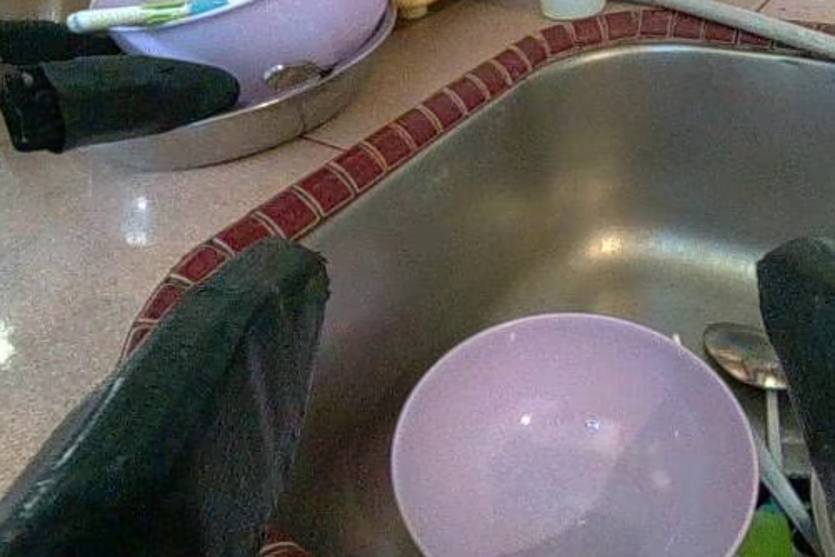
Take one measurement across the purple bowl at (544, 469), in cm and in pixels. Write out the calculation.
Physical size ≈ 14.2 cm
Endpoints: (392, 469), (757, 469)
Apparent size = 757 − 392 = 365 px
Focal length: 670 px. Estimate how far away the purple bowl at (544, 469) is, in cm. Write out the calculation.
Distance from the camera = focal length × physical size ÷ apparent size = 670 × 14.2 ÷ 365 = 26.1 cm
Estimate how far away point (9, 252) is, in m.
0.261
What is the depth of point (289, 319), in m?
0.081
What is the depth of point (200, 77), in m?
0.254
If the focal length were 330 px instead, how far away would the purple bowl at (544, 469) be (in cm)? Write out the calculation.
Distance from the camera = focal length × physical size ÷ apparent size = 330 × 14.2 ÷ 365 = 12.8 cm
